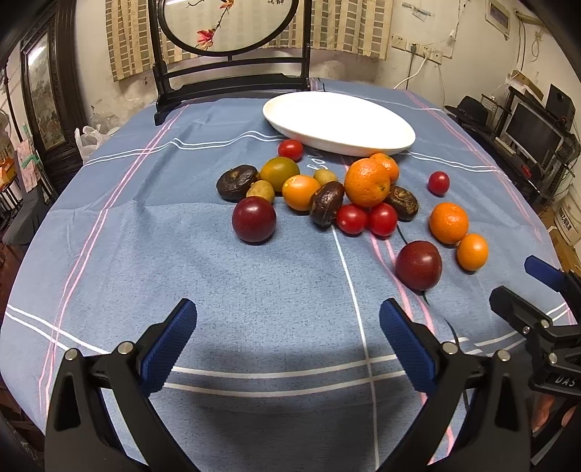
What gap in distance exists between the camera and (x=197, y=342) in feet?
0.456

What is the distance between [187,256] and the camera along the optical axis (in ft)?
0.601

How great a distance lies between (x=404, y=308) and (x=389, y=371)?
48 mm

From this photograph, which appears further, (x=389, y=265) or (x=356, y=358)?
(x=389, y=265)

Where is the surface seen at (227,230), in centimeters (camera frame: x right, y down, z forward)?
(-5.5, -0.8, 20.2)

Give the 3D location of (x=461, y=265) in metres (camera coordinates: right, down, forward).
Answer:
(0.178, 0.027, 0.176)

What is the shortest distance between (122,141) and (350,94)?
1.893ft

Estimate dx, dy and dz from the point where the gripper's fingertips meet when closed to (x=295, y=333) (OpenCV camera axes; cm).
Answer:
(0.6, 3.2, 1.6)

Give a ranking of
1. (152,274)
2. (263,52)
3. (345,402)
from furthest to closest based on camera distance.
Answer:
(263,52) > (152,274) > (345,402)

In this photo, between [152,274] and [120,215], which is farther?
[120,215]

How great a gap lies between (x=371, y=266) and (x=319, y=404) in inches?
4.59

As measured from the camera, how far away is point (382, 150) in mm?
248

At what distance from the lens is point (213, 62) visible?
369mm

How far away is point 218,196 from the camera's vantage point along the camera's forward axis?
23.3 centimetres

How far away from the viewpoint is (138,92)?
0.883 m

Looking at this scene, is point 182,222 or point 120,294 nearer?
point 120,294

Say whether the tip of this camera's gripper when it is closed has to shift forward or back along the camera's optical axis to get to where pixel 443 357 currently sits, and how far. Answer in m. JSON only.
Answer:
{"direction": "back", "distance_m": 0.072}

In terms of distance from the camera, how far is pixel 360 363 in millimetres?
130

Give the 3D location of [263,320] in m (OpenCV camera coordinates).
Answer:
(-0.017, 0.058, 0.152)

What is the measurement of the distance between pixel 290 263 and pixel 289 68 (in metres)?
1.157

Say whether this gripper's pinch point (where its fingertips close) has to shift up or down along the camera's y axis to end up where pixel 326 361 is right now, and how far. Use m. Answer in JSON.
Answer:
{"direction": "down", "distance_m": 0.048}

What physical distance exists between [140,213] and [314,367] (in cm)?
22.8

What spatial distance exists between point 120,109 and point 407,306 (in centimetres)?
162.6

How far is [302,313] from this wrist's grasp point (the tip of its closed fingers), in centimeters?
3.4

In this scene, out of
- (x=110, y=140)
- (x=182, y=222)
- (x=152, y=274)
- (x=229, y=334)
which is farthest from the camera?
(x=110, y=140)

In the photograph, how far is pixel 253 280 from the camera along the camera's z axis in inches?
6.79

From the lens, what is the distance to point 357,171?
0.175m
